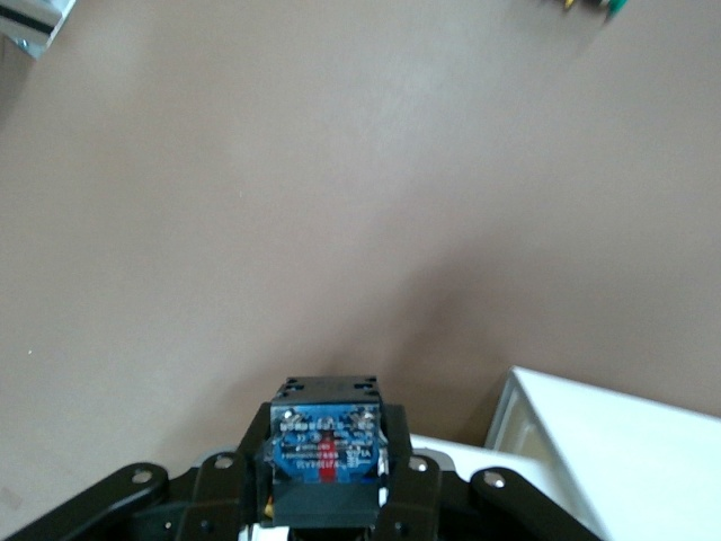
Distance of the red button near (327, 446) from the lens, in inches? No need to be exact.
Estimated at 5 in.
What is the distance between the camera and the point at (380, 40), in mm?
Its depth is about 398 mm.
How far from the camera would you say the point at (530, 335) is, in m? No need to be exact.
I'd say 0.45 m.
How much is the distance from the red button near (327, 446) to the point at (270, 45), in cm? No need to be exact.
My estimate is 39 cm.
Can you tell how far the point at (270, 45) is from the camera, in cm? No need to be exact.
I'd say 41 cm.
